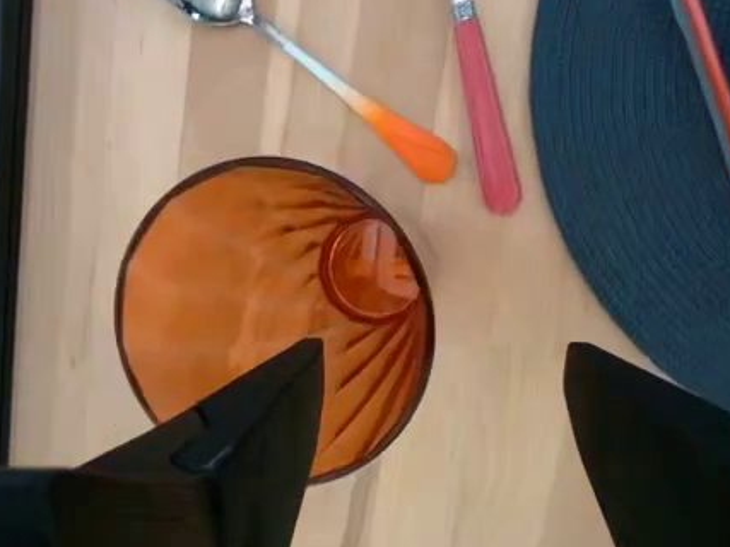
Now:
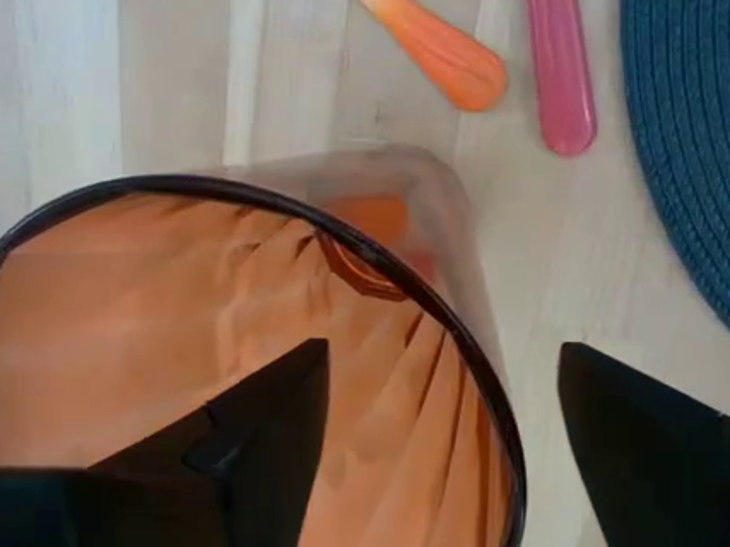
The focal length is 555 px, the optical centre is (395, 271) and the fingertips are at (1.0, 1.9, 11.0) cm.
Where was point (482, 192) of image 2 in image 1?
[443, 244]
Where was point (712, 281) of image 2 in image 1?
[618, 308]
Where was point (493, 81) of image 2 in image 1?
[447, 162]
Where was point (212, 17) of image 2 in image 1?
[251, 122]
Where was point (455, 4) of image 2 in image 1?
[420, 113]
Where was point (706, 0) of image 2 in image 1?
[587, 109]
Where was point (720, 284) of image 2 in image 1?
[624, 311]
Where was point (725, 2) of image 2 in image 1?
[599, 111]
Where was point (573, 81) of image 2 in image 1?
[502, 157]
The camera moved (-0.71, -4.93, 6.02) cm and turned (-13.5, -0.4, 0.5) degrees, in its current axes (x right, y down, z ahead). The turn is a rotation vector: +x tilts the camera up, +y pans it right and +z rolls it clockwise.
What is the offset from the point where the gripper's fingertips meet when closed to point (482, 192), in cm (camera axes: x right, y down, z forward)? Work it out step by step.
Match in image 1: (443, 244)
Lens distortion: small
Without the rotation = (443, 244) rotated by (13.5, 0.4, -0.5) degrees = (448, 108)
Shift in y = 108 - 192 = -84 px
Pixels from centre = 108 - 271 = -163 px
Depth = (focal length * move down - pixels from centre * move ahead) / shift = (555 * (-4.93) - (-163) * 6.02) / (-84) = (-2736.15 - (-981.26)) / (-84) = -1754.89 / (-84) = 20.9 cm
Right of the camera = (x - centre x) * depth / focal length = (482 - 395) * 20.9 / 555 = 3.3 cm
Down from the camera = (y - centre y) * depth / focal length = (192 - 271) * 20.9 / 555 = -3.0 cm
From the fingertips = (right, down, depth) - fingertips = (3.3, -3.0, 20.9) - (1.0, 1.9, 11.0) = (2.3, -4.9, 9.9) cm
If I closed now, would that point be between the fingertips? no
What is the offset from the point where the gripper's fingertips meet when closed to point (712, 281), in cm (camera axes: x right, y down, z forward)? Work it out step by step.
Match in image 1: (618, 308)
Lens distortion: small
Without the rotation = (618, 308) rotated by (13.5, 0.4, -0.5) degrees = (625, 174)
Shift in y = 174 - 281 = -107 px
Pixels from centre = 174 - 271 = -97 px
Depth = (focal length * move down - pixels from centre * move ahead) / shift = (555 * (-4.93) - (-97) * 6.02) / (-107) = (-2736.15 - (-583.94)) / (-107) = -2152.21 / (-107) = 20.1 cm
Right of the camera: about 11.6 cm
Down from the camera: about 0.3 cm
From the fingertips = (right, down, depth) - fingertips = (11.6, 0.3, 20.1) - (1.0, 1.9, 11.0) = (10.6, -1.6, 9.1) cm
If I closed now, would that point be between the fingertips? no
